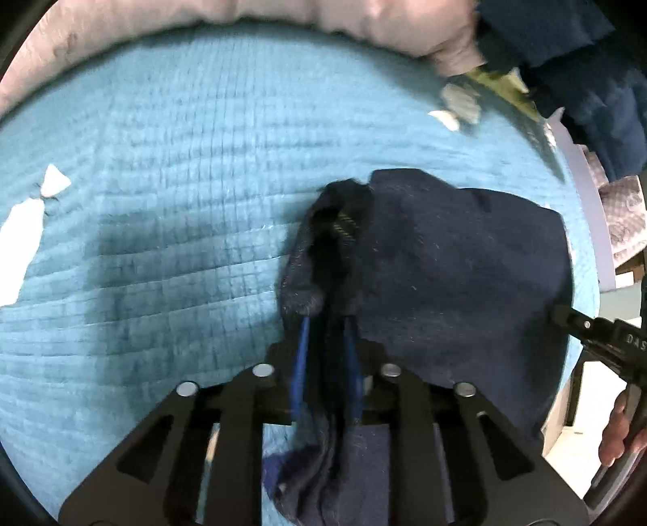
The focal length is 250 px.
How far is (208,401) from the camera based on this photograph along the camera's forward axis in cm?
6.3

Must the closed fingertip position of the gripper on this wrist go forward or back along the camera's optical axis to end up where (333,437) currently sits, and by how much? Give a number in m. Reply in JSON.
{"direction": "back", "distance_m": 0.029}

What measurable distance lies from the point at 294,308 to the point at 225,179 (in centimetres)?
8.9

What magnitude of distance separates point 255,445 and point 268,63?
248 mm

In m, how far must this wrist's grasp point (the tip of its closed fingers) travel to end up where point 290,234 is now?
0.056

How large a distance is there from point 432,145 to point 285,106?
0.135m

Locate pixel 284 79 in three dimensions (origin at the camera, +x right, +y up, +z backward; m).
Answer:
(-0.032, 0.150, -0.163)

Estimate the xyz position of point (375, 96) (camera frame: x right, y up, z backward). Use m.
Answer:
(0.047, 0.152, -0.188)

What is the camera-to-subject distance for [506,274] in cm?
14.5

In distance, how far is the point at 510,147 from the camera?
0.267 m

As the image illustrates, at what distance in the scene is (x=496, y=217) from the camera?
0.152m

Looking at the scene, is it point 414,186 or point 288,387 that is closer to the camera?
point 288,387

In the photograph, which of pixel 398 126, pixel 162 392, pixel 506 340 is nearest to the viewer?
pixel 162 392

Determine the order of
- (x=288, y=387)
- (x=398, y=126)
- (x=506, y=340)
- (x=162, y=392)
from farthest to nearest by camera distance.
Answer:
1. (x=398, y=126)
2. (x=506, y=340)
3. (x=162, y=392)
4. (x=288, y=387)

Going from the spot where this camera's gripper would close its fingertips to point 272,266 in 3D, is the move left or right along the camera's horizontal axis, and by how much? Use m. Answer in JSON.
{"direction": "left", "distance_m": 0.028}

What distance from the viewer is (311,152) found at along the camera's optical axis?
0.518 ft

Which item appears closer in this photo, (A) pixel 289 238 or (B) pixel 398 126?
(A) pixel 289 238

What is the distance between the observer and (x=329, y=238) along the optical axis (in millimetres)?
128

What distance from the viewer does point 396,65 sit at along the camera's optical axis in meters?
0.212

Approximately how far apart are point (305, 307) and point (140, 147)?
15.2 cm

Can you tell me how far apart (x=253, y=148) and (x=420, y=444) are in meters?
0.170

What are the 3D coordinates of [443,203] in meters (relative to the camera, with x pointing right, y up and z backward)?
(0.076, 0.037, -0.142)

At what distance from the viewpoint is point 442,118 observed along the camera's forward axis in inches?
8.38

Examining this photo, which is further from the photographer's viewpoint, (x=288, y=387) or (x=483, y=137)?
(x=483, y=137)

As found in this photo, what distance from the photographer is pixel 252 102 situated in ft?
0.496

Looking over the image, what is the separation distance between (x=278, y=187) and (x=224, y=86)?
103 millimetres

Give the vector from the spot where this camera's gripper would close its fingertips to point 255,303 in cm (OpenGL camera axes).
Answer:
(-3.6, 1.2, -0.1)
